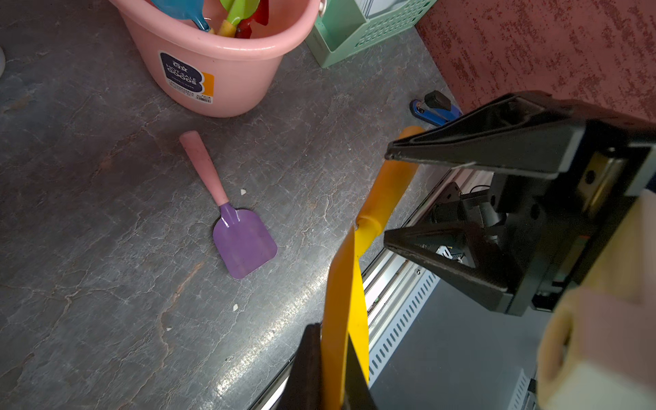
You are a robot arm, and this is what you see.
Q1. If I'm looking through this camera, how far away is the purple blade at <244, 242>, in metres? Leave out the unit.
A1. 0.34

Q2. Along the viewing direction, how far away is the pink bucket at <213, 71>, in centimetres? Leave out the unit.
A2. 24

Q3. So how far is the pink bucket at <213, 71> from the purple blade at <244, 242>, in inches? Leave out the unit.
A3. 8

